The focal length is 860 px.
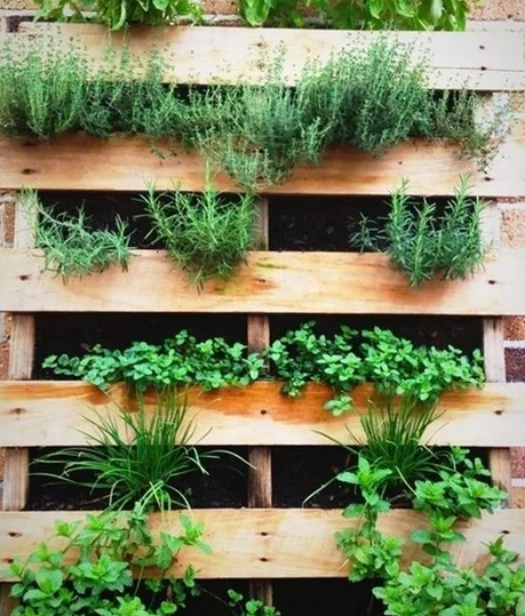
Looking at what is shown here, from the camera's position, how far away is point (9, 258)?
197 cm

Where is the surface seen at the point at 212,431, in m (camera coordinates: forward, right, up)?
(1.97, -0.11, -0.28)

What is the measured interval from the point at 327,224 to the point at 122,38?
26.5 inches

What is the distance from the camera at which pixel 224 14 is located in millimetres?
2463

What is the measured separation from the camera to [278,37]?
80.9 inches

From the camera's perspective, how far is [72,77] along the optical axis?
6.37 feet

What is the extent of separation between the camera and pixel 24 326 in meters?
2.00

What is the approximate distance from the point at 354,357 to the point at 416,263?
0.26 metres

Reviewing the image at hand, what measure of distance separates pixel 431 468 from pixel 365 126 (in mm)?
822

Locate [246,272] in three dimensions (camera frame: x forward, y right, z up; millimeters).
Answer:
(1994, -37, 83)

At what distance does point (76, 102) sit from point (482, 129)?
0.96 metres

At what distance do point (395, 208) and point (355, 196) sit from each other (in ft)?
0.43

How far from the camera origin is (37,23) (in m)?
2.03

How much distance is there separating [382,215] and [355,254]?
174 mm

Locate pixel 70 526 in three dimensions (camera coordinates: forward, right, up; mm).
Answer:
(1903, -421, -478)

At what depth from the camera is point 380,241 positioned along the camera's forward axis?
2124 millimetres

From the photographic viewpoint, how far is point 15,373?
198cm

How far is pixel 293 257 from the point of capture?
2.01 m
